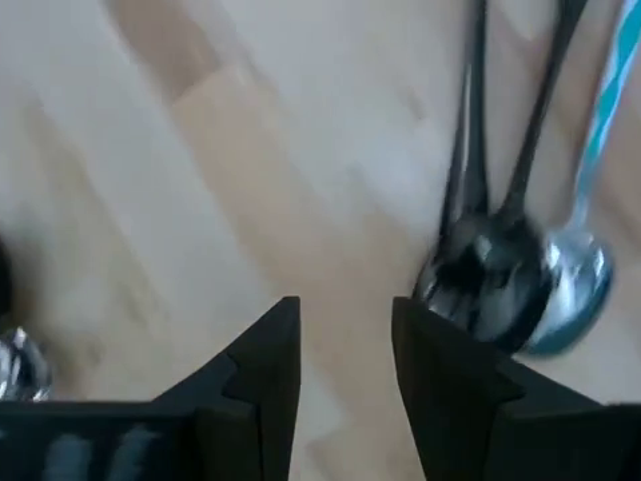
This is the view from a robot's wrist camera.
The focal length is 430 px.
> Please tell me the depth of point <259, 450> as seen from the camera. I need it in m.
roughly 0.063m
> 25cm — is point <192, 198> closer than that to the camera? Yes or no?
yes
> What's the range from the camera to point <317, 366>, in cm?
roughly 17.5cm
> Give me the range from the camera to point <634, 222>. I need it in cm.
roughly 16.5cm
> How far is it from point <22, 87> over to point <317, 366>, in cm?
roughly 17.6cm
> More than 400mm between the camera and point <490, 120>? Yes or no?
no
